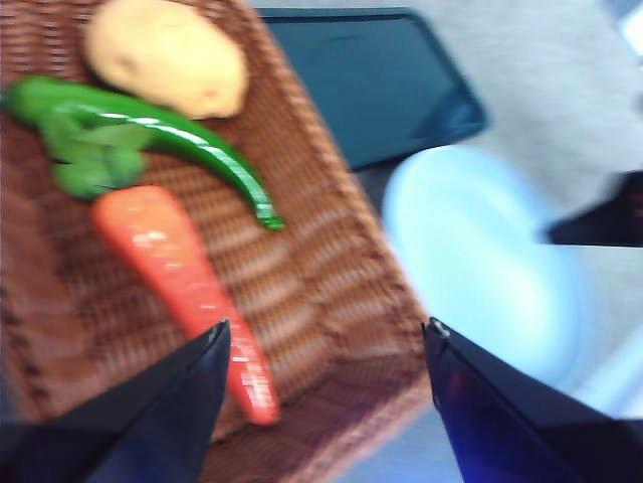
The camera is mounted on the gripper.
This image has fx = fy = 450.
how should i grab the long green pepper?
gently, across its middle

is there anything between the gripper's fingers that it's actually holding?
no, it looks empty

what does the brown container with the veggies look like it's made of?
it looks like woven wicker or a plastic imitation of it.

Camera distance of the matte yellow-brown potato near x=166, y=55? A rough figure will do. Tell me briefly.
Around 259 millimetres.

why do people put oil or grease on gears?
it cuts down friction and wear so the gears run smoothly and last longer.

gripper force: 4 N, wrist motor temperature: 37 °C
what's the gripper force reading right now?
4 N

